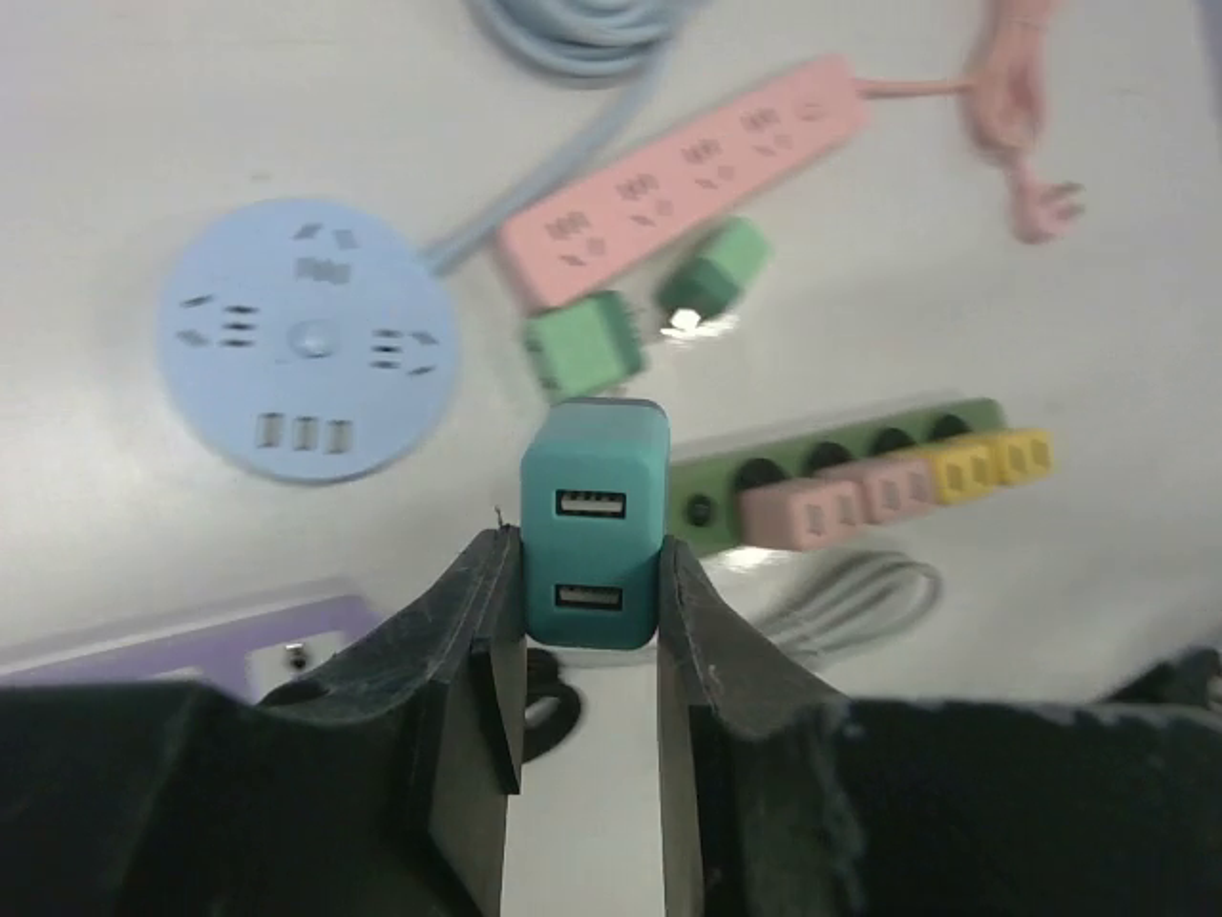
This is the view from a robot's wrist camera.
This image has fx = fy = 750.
As for the teal plug near (596, 467) and the green power strip, the farther away is the green power strip.
The real width of the teal plug near (596, 467) is roughly 2.5 cm.
The teal plug near (596, 467) lies at a distance from the green power strip near (701, 516) of about 22.4 cm.
